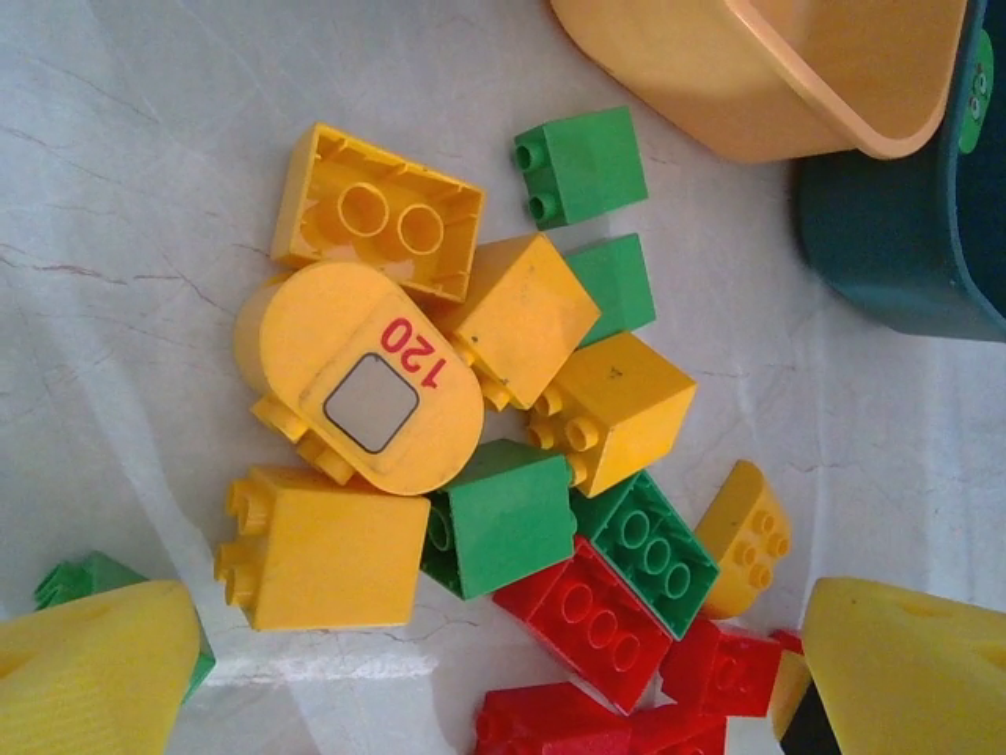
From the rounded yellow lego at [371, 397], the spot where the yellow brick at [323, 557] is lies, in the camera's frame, 1.0 centimeters left, 3.6 centimeters down and 0.4 centimeters back.
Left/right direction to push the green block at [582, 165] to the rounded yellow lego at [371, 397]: left.
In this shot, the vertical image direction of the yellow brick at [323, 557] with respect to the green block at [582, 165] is down.
